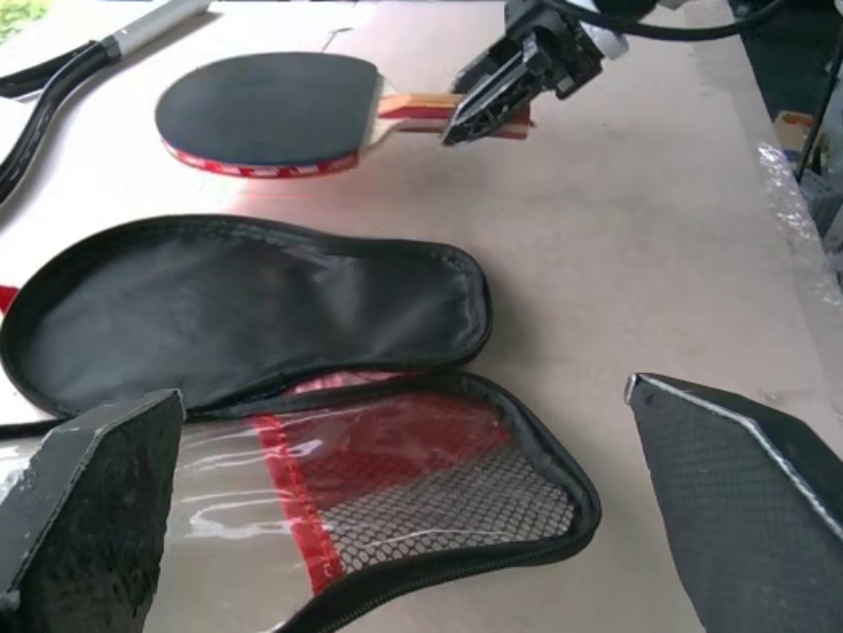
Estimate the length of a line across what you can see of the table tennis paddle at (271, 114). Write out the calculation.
True size ≈ 19.2 cm
Opposite edges: (156, 114), (450, 114)
Size in the image = 450 - 156 = 294 px
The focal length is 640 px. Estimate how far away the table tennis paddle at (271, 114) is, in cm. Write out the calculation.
Distance from the camera = focal length * true size / size in the image = 640 * 19.2 / 294 = 41.8 cm
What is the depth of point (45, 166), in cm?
48.7
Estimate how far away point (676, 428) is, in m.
0.086
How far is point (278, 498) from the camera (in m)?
0.238
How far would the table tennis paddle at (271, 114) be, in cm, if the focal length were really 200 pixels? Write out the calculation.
Distance from the camera = focal length * true size / size in the image = 200 * 19.2 / 294 = 13.1 cm
